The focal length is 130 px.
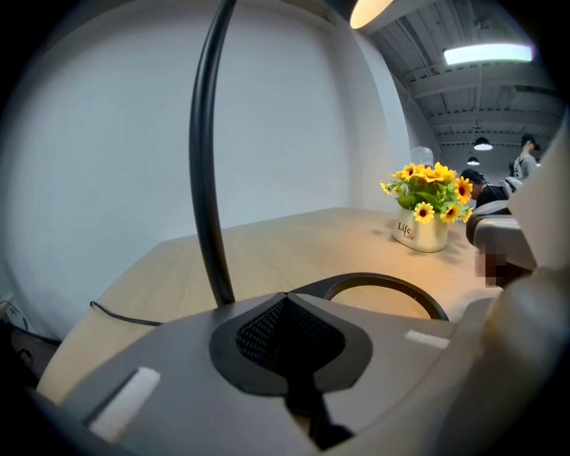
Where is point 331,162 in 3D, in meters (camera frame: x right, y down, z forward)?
(0.296, -0.408, 0.783)

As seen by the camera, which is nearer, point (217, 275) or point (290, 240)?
point (217, 275)

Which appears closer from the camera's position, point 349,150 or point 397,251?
point 397,251

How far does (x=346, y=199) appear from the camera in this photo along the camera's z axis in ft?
2.950

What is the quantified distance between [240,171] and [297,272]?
52.2 cm

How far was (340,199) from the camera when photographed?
0.869 metres

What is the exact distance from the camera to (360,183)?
3.112 feet

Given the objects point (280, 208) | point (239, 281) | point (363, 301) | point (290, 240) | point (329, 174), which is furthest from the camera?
point (329, 174)

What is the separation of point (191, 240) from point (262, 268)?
1.210 feet

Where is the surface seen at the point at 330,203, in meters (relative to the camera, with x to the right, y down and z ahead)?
(0.293, -0.149, 0.830)

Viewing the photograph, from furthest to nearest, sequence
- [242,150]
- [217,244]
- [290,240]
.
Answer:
1. [242,150]
2. [290,240]
3. [217,244]

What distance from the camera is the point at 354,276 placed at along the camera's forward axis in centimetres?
16.1

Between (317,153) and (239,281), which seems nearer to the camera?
(239,281)

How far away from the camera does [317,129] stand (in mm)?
698

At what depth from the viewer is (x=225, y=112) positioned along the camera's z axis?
47.3cm

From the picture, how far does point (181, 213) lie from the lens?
0.482m

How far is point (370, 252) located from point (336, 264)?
0.084 meters

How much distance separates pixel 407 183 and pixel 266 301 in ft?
0.994

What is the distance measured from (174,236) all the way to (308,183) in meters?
0.716

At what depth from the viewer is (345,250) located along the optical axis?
0.256 meters

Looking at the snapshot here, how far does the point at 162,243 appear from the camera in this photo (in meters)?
0.426

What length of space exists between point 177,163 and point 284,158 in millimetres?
492

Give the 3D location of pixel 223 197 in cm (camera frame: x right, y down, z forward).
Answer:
(-26.5, -12.8, 54.7)
